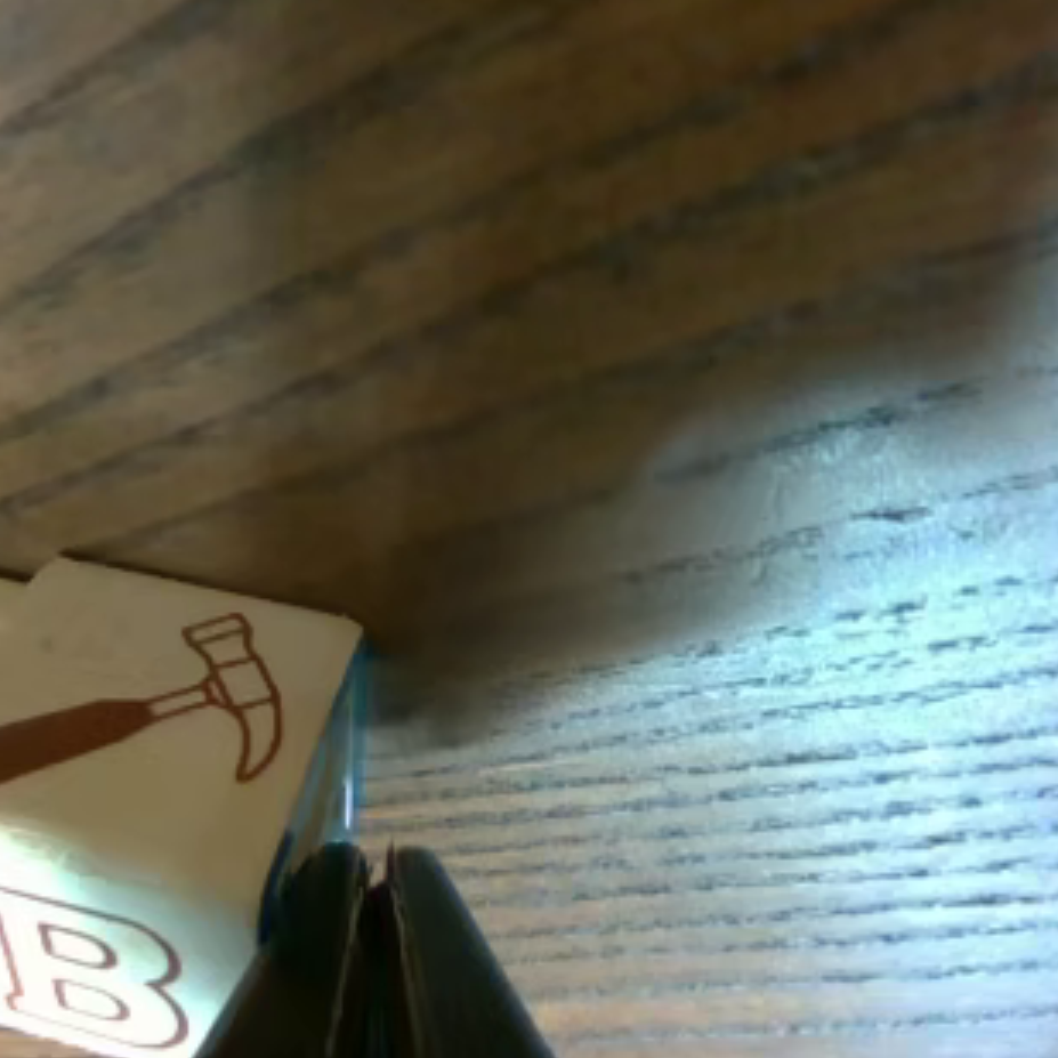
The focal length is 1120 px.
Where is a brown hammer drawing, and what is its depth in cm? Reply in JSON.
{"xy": [5, 754], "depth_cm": 8.4}
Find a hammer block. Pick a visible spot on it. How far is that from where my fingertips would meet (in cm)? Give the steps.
Where the fingertips would meet: at (368, 906), depth: about 9.5 cm
Hammer block: at (94, 796), depth: about 8.1 cm
Forward = object depth - fingertip depth = 8.1 - 9.5 = -1.4 cm
Right of the fingertips: about -2.0 cm
Down from the fingertips: about -1.3 cm
Straight-line distance = sqrt(forward^2 + right^2 + down^2) = sqrt((-1.4)^2 + (-2.0)^2 + (-1.3)^2) = 2.8 cm
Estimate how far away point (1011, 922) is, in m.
0.099
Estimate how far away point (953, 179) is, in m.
0.066
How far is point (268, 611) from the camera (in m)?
0.098
